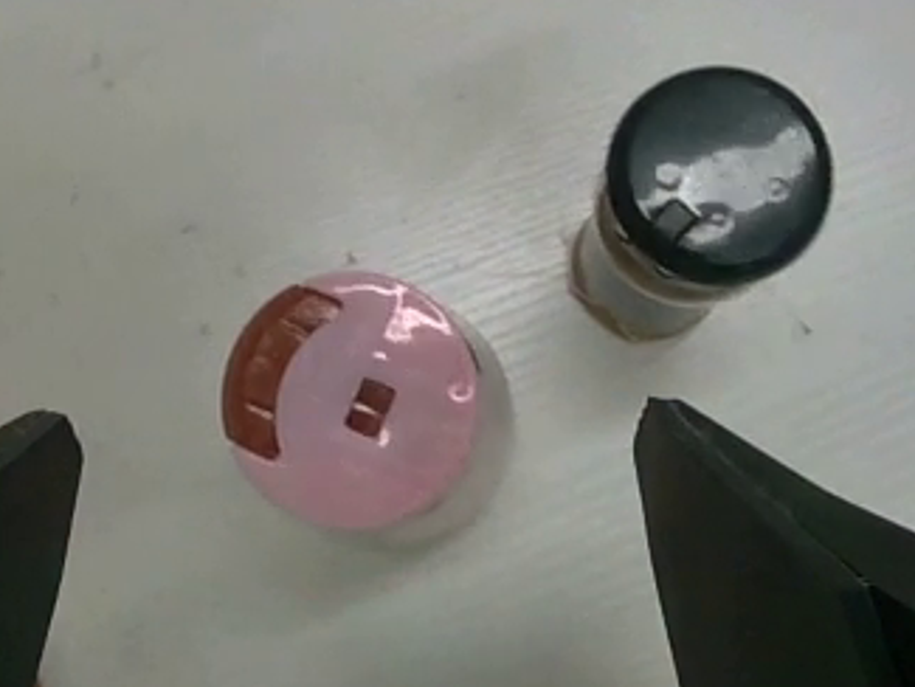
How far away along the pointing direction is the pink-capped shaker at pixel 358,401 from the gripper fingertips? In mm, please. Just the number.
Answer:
30
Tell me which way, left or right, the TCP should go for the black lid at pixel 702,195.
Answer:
right
